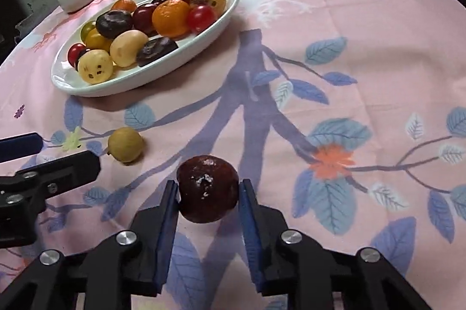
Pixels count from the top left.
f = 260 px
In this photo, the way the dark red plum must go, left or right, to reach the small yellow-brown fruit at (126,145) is left.
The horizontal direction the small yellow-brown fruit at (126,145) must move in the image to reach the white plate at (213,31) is right.
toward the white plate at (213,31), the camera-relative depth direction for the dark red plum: farther
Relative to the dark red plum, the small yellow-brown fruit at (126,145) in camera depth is farther.
